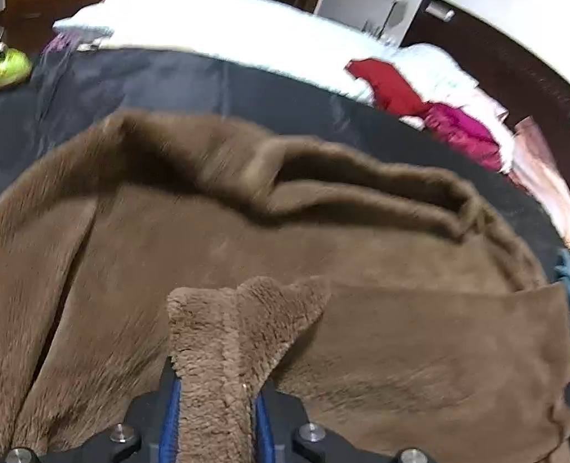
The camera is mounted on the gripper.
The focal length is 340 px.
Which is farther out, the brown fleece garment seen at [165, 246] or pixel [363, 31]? Pixel [363, 31].
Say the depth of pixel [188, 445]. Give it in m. 0.077 m.
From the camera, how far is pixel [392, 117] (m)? 0.489 m.
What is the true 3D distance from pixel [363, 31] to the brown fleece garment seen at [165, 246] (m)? 3.121 m.
